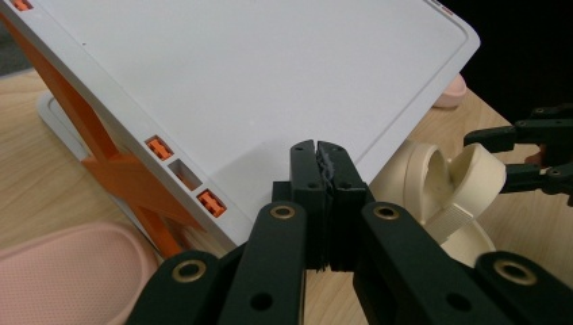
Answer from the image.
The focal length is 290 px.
Q1. Any idea how far pixel (65, 291) is from pixel (257, 56) in cm? A rough figure will do.
A1. 21 cm

Q2. Tell me which of pixel (33, 221) and pixel (153, 37) sits nearer to the lens.
A2. pixel (153, 37)

Q3. Give the depth of pixel (257, 56) relative to the camera. (Unit: cm) A rough figure will do.
A3. 14 cm

Q4. Do you think pixel (515, 202) or pixel (85, 187) is closer to the camera?
A4. pixel (85, 187)

Q5. Looking at this photo, what's the depth of pixel (65, 291) in cm? A rough figure will do.
A5. 21 cm

Q6. Tell me how far it is between pixel (85, 187) and pixel (515, 202). (Unit: cm) A rough figure will do.
A6. 51 cm

Q7. Under 2 cm from the camera, pixel (272, 299)?
A7. no

Q8. Kindly provide the distance between pixel (33, 221) and pixel (153, 37). (Unit: cm) A rough figure will do.
A8. 20 cm

